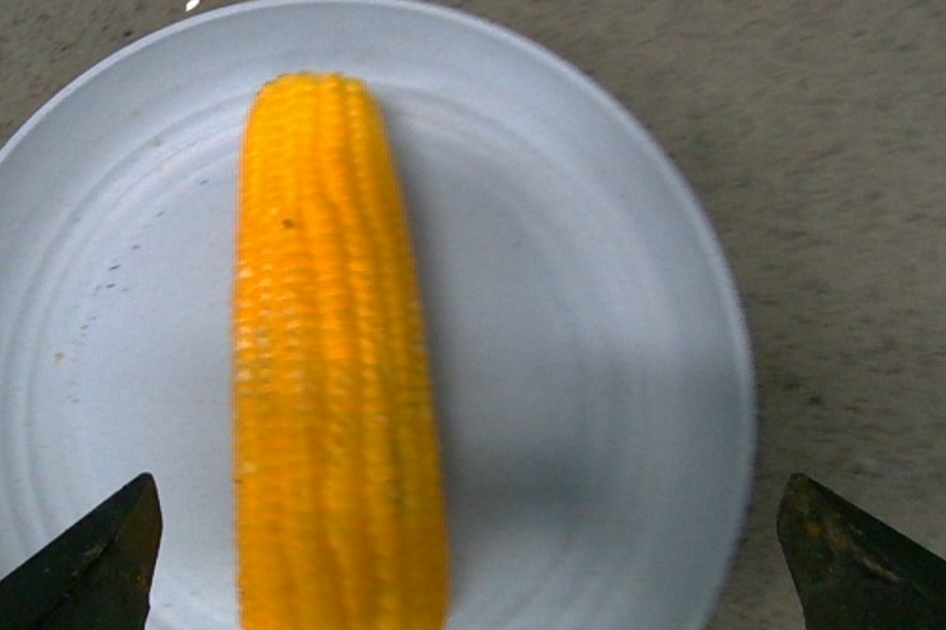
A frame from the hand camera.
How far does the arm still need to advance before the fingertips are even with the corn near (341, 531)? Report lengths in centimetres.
4.3 centimetres
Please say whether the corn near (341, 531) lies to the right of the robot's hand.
Nope
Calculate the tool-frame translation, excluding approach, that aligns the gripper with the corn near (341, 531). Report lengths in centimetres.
Left: 1.9 centimetres; down: 5.1 centimetres
